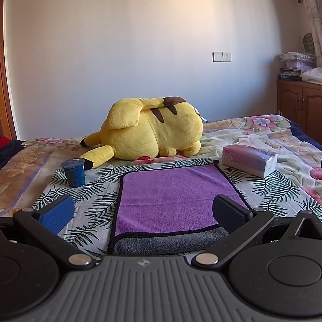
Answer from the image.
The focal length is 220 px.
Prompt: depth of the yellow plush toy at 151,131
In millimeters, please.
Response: 755

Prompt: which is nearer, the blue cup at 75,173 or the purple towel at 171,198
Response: purple towel

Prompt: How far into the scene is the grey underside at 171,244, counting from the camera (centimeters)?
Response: 31.8

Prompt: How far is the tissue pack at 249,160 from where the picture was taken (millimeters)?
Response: 540

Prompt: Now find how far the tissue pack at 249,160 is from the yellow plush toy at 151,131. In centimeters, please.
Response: 35.2

